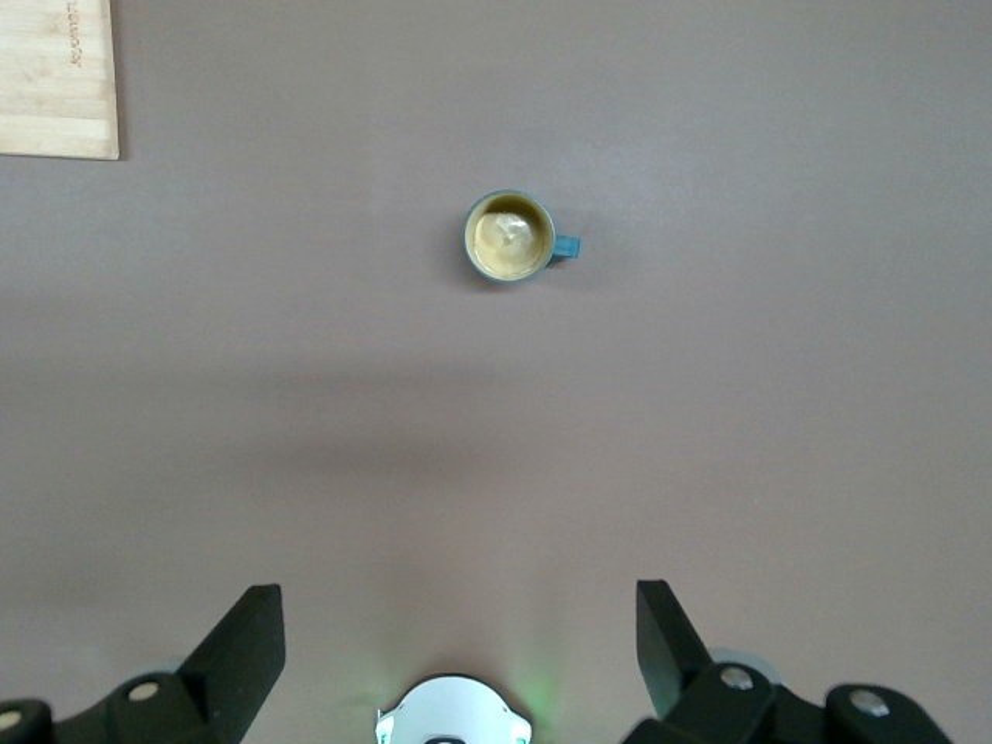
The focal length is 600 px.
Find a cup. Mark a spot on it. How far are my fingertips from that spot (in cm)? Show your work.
Where the fingertips would meet: at (460, 592), depth ≈ 16.4 cm
Cup: at (512, 236), depth ≈ 61.0 cm
Forward = object depth - fingertip depth = 61.0 - 16.4 = 44.6 cm
Right of the fingertips ≈ 2.3 cm
Down from the fingertips ≈ -20.0 cm
Straight-line distance = √(forward² + right² + down²) = √(44.6² + 2.3² + (-20.0)²) = 48.9 cm
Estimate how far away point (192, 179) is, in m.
0.619
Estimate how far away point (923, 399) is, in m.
0.644
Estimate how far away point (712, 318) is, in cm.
63.4
